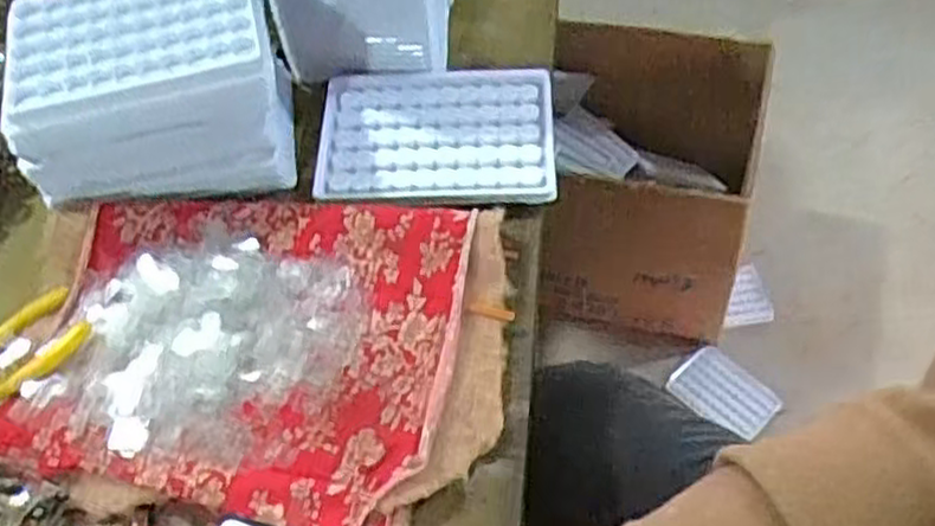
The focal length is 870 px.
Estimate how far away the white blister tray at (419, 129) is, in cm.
49.6
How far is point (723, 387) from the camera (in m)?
1.178
